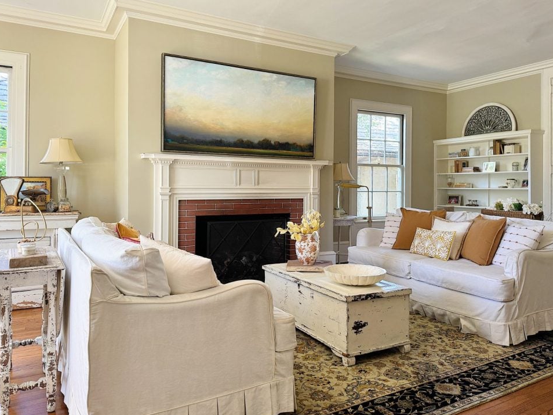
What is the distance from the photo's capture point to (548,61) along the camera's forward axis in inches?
220

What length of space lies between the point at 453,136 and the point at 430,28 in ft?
9.42

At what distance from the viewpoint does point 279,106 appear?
4.75 metres

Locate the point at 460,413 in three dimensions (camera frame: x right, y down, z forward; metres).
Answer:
(0.91, 1.02, 2.10)

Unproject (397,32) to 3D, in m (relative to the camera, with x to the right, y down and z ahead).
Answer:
(1.34, -1.93, 4.65)

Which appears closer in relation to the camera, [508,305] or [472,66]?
[508,305]

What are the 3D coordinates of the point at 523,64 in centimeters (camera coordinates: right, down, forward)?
(342, -197, 581)

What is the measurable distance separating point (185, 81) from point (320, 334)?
9.18ft

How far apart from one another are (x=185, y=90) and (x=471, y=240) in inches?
119

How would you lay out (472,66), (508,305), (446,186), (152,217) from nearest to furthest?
1. (508,305)
2. (152,217)
3. (472,66)
4. (446,186)

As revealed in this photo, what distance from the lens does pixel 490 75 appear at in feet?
20.7

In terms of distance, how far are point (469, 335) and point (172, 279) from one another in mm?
2373

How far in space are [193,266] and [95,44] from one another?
11.8ft

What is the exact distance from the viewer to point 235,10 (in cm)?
408

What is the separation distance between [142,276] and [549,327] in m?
2.99

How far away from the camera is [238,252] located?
461cm

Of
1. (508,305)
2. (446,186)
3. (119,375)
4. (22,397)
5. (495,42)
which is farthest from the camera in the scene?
(446,186)

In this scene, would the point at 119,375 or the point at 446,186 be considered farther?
the point at 446,186

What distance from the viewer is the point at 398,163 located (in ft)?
21.9

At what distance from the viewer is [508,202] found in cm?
541

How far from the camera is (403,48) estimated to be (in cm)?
517

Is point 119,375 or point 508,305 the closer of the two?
point 119,375

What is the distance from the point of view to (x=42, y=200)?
4.18 metres
